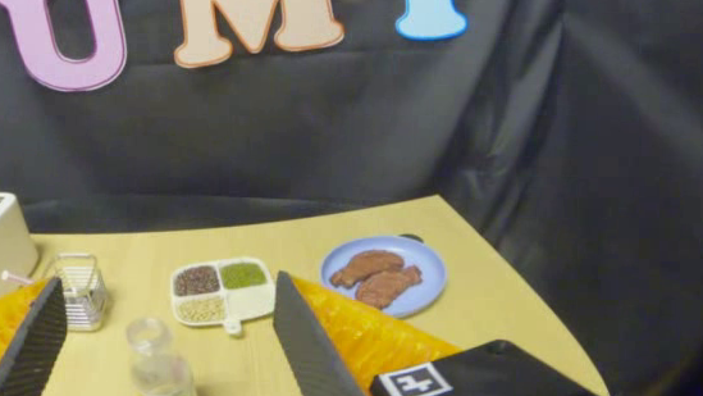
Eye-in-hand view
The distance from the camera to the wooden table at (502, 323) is 56.0 centimetres.
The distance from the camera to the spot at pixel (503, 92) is 97.0 centimetres.
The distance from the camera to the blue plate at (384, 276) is 64.6 centimetres.
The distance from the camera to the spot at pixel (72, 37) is 63.0 centimetres.
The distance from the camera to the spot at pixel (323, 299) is 13.6 centimetres.
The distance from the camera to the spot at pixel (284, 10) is 73.9 centimetres.
